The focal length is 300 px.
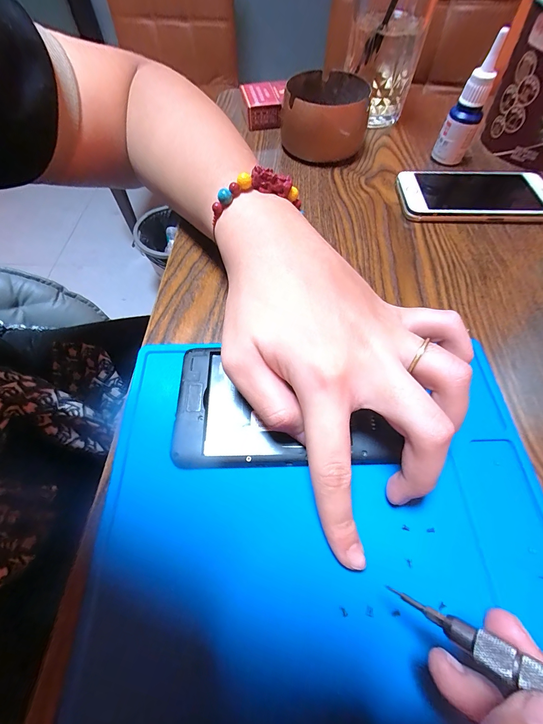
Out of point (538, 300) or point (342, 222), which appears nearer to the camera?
point (538, 300)

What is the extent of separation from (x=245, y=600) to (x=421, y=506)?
0.10 meters

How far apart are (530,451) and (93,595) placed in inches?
9.37

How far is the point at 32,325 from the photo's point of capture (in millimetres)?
508

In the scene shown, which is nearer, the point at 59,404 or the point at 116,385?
the point at 59,404

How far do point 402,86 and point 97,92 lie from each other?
299 millimetres

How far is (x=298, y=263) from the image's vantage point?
15.6 centimetres

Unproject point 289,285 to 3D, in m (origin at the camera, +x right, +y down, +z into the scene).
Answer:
(0.009, -0.038, 0.151)

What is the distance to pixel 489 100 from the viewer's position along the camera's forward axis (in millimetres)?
294

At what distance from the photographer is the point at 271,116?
34.3 cm

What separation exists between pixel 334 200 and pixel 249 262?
0.17 metres

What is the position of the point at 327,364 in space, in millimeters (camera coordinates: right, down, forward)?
(25, 1, 136)

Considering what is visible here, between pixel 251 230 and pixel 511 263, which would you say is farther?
pixel 511 263

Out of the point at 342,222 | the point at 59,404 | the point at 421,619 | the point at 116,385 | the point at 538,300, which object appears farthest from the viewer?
the point at 116,385

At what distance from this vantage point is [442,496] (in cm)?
16.0

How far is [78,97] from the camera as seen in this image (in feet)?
0.76

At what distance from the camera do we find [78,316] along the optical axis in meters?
0.55

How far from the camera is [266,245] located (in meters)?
0.16

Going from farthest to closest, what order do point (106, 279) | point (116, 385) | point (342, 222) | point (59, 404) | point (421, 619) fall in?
point (106, 279) > point (116, 385) > point (59, 404) > point (342, 222) > point (421, 619)

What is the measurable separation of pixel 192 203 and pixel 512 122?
13.02 inches

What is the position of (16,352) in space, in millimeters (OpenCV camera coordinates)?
(-361, -13, 431)

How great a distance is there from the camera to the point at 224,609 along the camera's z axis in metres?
0.14

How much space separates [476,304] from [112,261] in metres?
1.50
